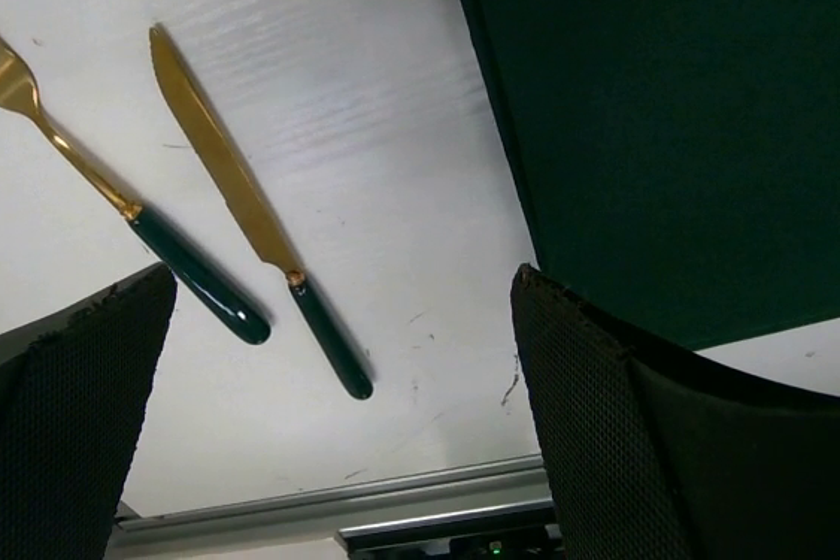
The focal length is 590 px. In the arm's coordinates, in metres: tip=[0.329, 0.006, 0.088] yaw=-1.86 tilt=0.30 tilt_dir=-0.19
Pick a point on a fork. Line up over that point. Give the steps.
Fork: pixel (64, 150)
Spot straight below the gripper: (354, 137)
Offset right in the image ≈ -0.107 m
Offset up in the image ≈ -0.007 m
Image right, in the arm's axes = (cos(yaw), sin(yaw)) = (cos(-1.86), sin(-1.86)) = (-0.285, -0.958)
Image up, in the arm's axes = (-sin(yaw), cos(yaw)) = (0.958, -0.285)
Move = offset right · image right + offset up · image up = -0.107 · (-0.285, -0.958) + (-0.007) · (0.958, -0.285) = (0.024, 0.105) m
Goal = tip + move = (0.329, 0.006) + (0.024, 0.105) = (0.353, 0.111) m
Length of the move = √(0.024² + 0.105²) = 0.108 m
Lined up to begin with (within 0.02 m)? 0.108 ≥ 0.02, so no
